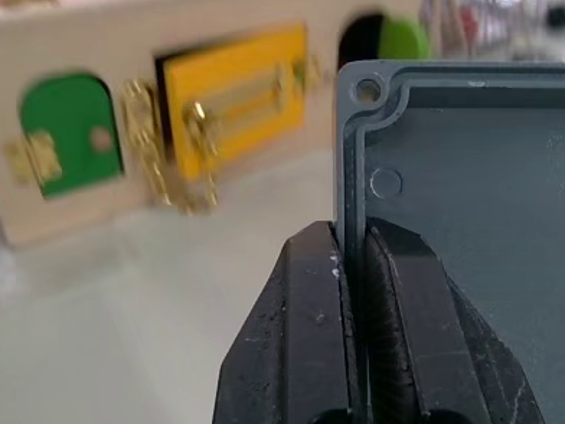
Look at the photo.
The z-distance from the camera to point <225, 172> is 0.350 metres.
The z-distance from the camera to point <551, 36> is 0.562 metres.
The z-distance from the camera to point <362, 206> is 0.095 metres.
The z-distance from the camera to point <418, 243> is 0.085 metres.
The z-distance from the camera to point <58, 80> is 0.268 metres.
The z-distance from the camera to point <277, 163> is 0.374 metres.
